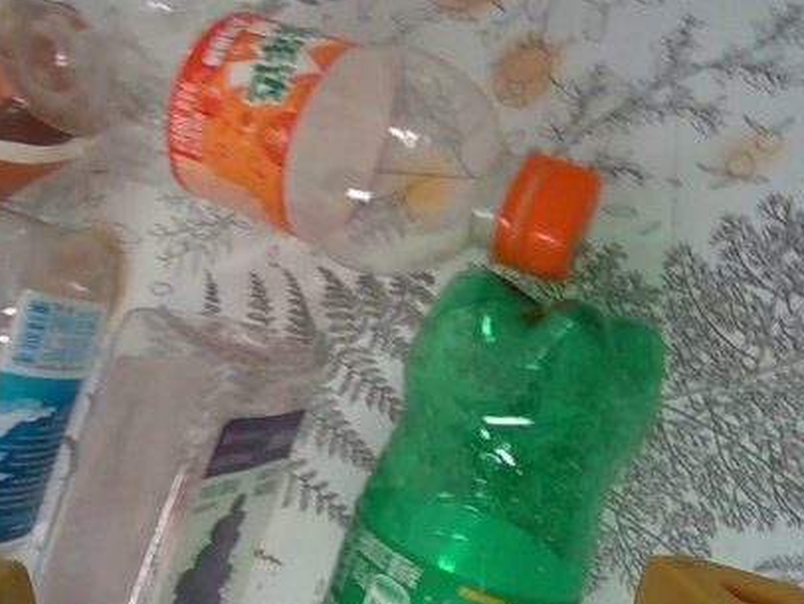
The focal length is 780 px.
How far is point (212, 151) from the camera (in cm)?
21.3
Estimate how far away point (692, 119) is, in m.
0.218
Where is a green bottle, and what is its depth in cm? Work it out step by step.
Pixel: (533, 397)
Opposite edges: (355, 513), (581, 592)
Span in pixels = √((581 − 355)² + (592 − 513)²) = 239 px
Actual span ≈ 5.7 cm
Distance from the camera = focal length × actual span ÷ span in pixels = 780 × 5.7 ÷ 239 = 18.6 cm
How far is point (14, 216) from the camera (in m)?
0.258
